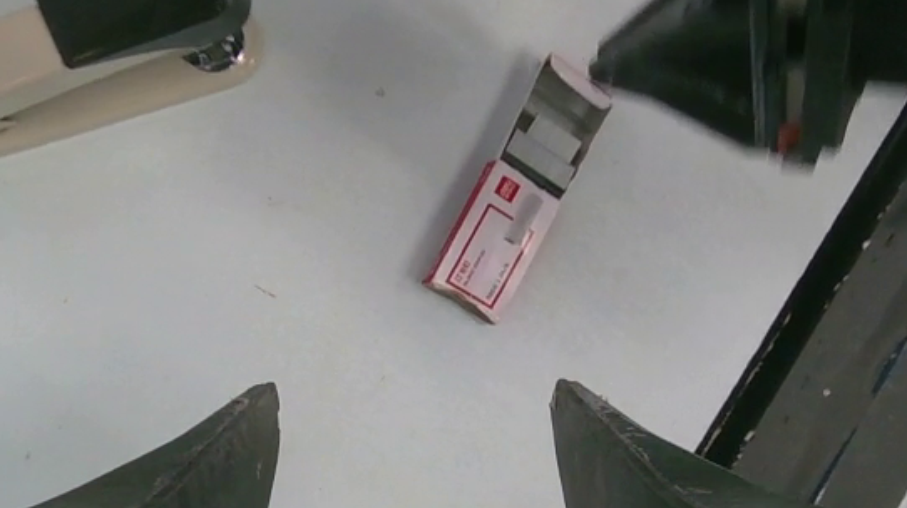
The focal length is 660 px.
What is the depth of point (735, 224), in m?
0.35
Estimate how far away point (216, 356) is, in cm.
27.6
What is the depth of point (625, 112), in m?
0.33
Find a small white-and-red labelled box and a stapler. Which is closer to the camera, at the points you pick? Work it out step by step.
Small white-and-red labelled box: pixel (501, 228), depth ≈ 30.1 cm
Stapler: pixel (148, 32), depth ≈ 21.5 cm
Comparison: 21.5 < 30.1
Closer: stapler
